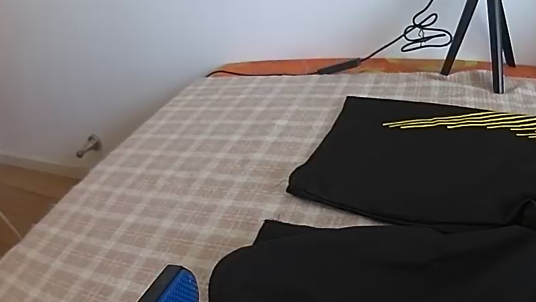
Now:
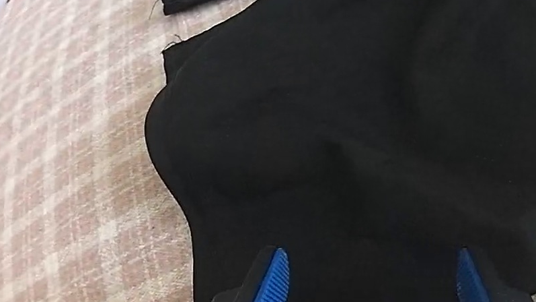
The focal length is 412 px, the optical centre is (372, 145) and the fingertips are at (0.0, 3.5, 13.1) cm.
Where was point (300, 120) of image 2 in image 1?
out of view
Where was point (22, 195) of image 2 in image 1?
[134, 231]
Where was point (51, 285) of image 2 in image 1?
[114, 294]
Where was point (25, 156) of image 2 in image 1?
[151, 210]
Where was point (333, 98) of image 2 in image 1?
out of view
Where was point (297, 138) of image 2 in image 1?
out of view
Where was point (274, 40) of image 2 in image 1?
[324, 265]
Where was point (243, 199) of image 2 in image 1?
out of view
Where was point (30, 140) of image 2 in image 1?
[160, 203]
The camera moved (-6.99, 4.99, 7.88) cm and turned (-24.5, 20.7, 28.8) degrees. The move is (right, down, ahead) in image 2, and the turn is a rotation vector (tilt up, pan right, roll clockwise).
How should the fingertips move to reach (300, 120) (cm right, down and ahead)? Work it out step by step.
In image 1: out of view, so can't triangulate
Depth by eye ~ 16.4 cm
Right of the camera = (x - centre x) * depth / focal length = (300 - 372) * 16.4 / 412 = -2.9 cm
Down from the camera = (y - centre y) * depth / focal length = (120 - 145) * 16.4 / 412 = -1.0 cm
Offset = (right, down, depth) - fingertips = (-2.9, -1.0, 16.4) - (0.0, 3.5, 13.1) = (-2.9, -4.5, 3.3) cm
Would the fingertips close on that exact spot? no
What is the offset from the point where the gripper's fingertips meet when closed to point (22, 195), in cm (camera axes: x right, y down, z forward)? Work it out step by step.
In image 1: (134, 231)
Lens distortion: too large to triangulate
Depth by eye ~ 19.1 cm
Right of the camera ~ -22.4 cm
Down from the camera ~ 3.2 cm
Offset = (right, down, depth) - fingertips = (-22.4, 3.2, 19.1) - (0.0, 3.5, 13.1) = (-22.4, -0.3, 6.0) cm
Would the fingertips close on that exact spot? no
